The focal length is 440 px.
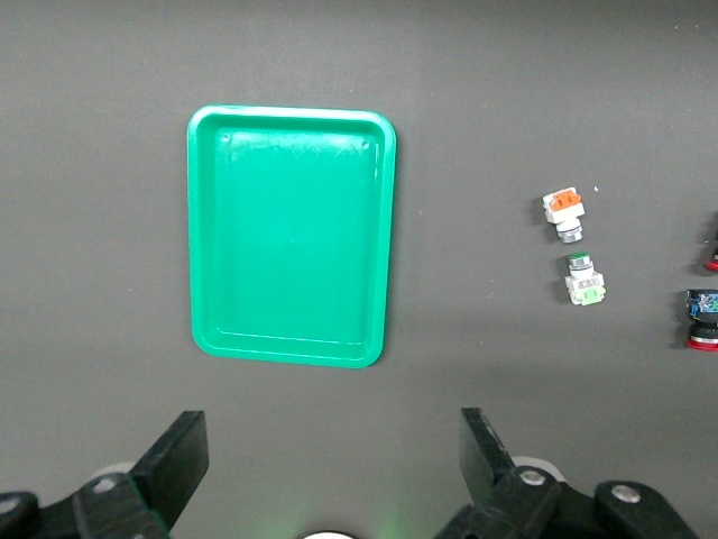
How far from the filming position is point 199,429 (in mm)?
146

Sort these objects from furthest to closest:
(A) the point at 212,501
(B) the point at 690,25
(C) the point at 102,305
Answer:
(A) the point at 212,501, (C) the point at 102,305, (B) the point at 690,25

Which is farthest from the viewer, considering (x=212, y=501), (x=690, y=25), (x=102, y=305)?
(x=212, y=501)

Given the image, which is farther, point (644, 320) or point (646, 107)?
point (644, 320)

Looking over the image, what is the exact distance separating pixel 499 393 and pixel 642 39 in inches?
18.76

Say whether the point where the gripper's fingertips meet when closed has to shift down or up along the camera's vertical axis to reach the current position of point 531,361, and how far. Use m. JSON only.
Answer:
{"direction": "down", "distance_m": 0.058}

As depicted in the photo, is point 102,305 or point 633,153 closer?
point 633,153

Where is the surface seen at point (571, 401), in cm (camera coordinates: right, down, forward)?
(29.3, 17.8, 60.6)

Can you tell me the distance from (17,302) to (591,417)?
85.9 centimetres

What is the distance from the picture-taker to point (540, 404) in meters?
0.61

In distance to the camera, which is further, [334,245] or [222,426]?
[222,426]

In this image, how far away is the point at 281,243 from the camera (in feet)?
1.95

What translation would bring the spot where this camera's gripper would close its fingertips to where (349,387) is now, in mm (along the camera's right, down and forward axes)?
(-9, 102, 466)

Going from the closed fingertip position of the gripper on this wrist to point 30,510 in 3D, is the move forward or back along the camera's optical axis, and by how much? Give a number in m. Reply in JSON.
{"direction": "back", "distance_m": 0.066}

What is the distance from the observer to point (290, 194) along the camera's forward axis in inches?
22.81

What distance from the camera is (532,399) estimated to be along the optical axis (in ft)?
2.00

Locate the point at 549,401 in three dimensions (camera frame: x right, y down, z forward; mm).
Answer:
(263, 179, 609)

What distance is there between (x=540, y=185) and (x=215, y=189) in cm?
42.5

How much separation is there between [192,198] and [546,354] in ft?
1.71

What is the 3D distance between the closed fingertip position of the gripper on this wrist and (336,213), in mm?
440

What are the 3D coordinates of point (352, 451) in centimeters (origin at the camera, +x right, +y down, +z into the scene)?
(-1.5, 26.7, 65.1)

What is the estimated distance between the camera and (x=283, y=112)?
54.3 cm

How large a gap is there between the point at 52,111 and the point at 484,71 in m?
0.57

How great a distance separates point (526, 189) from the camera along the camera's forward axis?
0.55 meters

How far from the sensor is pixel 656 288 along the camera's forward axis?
56.5cm

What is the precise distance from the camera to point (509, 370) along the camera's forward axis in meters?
0.60

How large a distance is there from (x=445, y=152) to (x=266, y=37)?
0.880ft
